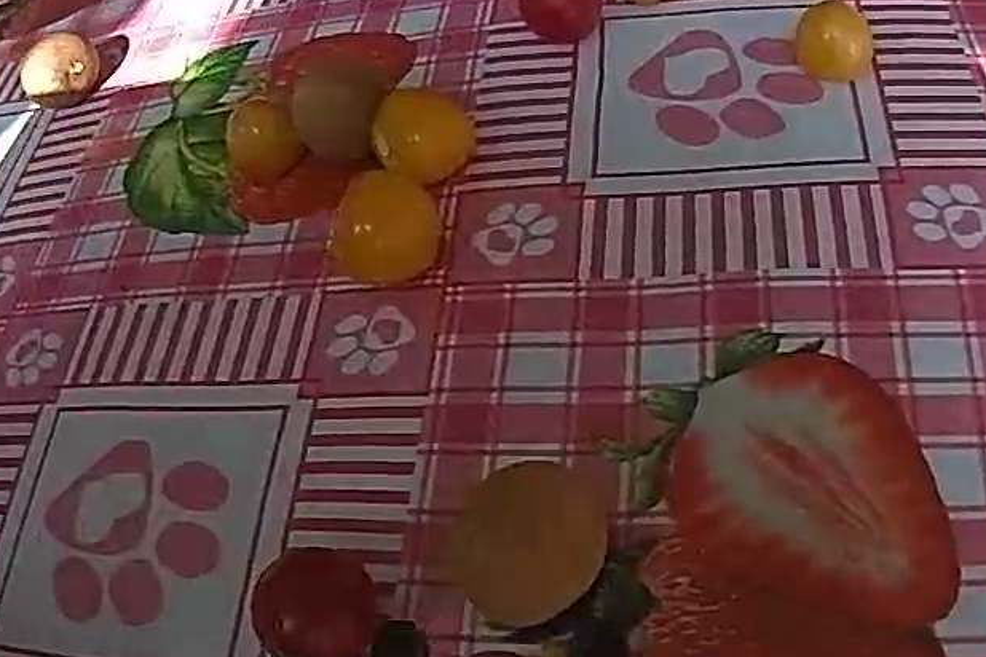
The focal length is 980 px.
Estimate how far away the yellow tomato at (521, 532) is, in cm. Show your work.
Actual span ≈ 2.8 cm
Opposite edges: (521, 461), (521, 629)
Span in pixels = 629 - 461 = 168 px
Depth = focal length × actual span / span in pixels = 980 × 2.8 / 168 = 16.3 cm
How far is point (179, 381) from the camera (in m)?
0.220
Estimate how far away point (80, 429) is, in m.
0.220
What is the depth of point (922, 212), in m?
0.195
